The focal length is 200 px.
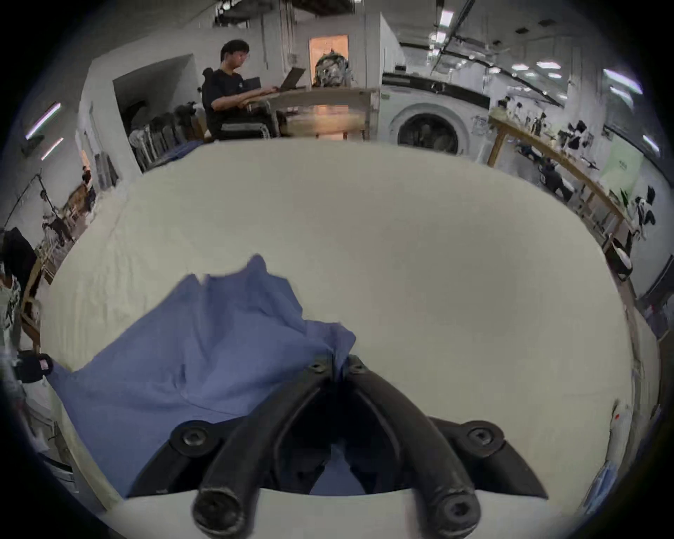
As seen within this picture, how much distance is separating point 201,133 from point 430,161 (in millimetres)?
4962

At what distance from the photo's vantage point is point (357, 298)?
214mm

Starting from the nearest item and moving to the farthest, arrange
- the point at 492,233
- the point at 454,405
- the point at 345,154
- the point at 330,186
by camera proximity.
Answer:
the point at 454,405 < the point at 492,233 < the point at 330,186 < the point at 345,154

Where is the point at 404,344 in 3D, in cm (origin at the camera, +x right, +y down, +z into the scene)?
(6.7, 7.4, 18.1)

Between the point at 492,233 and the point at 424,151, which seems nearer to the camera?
the point at 492,233

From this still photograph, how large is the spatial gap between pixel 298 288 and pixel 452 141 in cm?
116.4

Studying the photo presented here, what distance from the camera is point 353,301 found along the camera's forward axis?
0.698 feet

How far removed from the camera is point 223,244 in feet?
0.898

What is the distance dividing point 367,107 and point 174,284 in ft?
4.391

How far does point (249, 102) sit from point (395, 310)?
157.0cm

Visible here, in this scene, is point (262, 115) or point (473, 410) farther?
point (262, 115)

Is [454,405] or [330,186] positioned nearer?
[454,405]

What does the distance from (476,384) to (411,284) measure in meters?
0.135

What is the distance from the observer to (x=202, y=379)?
0.399 ft

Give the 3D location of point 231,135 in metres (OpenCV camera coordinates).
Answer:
(-0.805, -1.027, 1.167)

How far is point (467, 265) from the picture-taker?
23.7cm

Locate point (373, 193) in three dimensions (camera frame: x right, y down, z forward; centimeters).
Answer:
(6.6, -13.8, 34.3)

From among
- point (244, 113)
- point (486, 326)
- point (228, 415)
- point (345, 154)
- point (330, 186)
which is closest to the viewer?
point (228, 415)

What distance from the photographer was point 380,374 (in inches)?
6.48

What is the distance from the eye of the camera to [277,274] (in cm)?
23.6

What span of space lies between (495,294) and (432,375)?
0.143 meters

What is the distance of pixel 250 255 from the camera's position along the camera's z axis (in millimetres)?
256

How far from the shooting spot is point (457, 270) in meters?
0.232
